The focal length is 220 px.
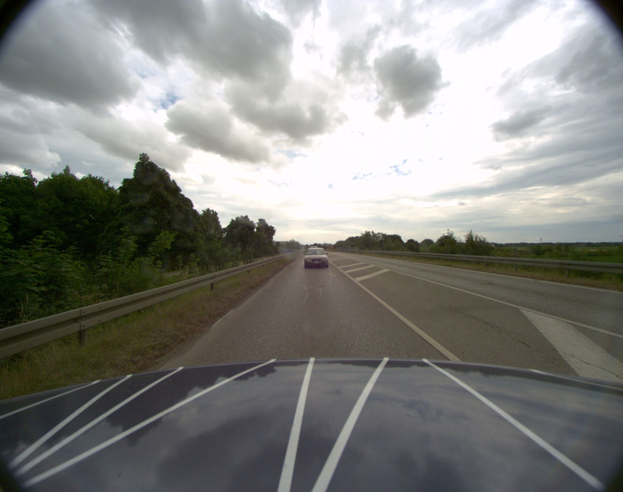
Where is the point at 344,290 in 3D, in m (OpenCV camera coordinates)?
(1.18, 1.56, 8.21)

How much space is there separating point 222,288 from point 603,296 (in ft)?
37.6

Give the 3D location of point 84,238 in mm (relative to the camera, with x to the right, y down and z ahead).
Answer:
(-17485, -789, 16749)

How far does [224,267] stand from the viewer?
12.4 m

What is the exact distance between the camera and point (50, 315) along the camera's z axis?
4258 mm

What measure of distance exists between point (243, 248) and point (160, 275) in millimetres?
28534

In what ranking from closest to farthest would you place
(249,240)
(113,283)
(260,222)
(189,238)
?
(113,283)
(189,238)
(249,240)
(260,222)

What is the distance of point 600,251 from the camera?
73.4 meters

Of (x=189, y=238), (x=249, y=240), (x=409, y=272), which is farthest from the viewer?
(x=249, y=240)

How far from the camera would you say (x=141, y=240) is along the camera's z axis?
40.3 feet

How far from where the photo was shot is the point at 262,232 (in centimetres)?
4080

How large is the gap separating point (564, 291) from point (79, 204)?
26657 millimetres

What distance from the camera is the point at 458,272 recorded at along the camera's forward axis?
1179cm

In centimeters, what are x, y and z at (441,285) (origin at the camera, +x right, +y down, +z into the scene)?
(499, 142, 847)

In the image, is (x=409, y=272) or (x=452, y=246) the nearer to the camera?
(x=409, y=272)

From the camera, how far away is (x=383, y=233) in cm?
5038

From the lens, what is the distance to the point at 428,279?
980 centimetres

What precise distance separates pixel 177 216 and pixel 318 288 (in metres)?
10.4

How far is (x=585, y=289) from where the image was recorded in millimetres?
6954

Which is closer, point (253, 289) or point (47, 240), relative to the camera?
point (47, 240)

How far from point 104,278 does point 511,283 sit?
13325 mm

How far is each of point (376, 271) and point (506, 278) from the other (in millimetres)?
6037
